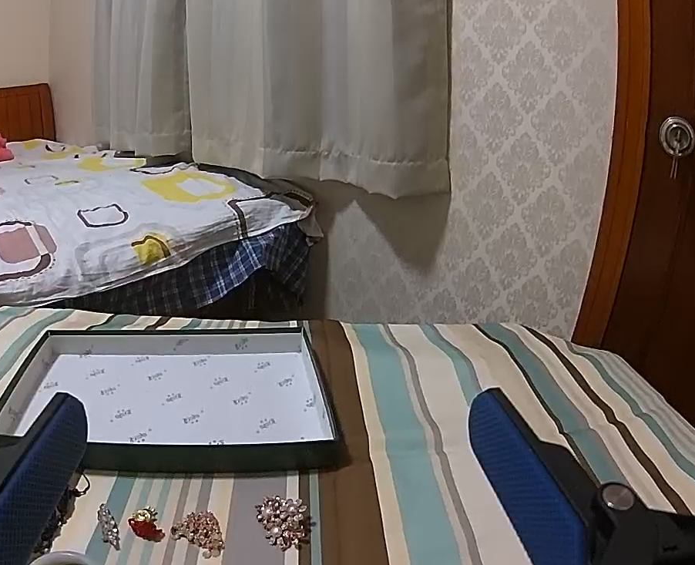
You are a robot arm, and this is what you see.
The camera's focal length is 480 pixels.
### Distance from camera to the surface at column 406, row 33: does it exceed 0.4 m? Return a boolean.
True

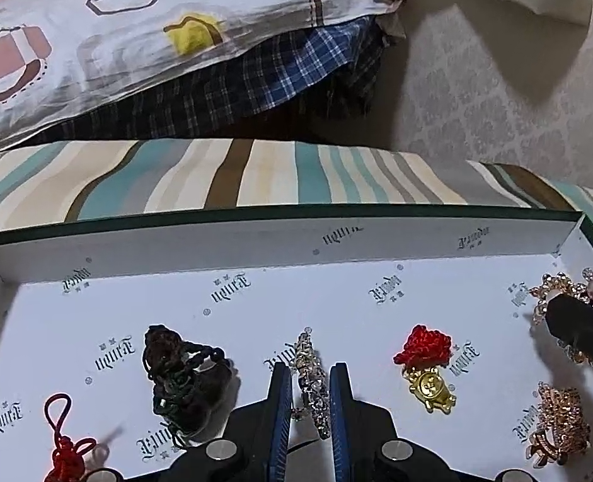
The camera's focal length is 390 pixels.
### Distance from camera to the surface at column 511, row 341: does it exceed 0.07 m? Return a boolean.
True

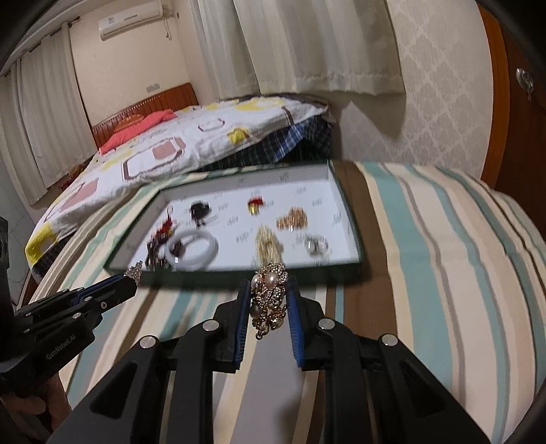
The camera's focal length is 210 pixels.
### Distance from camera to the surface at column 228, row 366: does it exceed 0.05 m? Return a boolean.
True

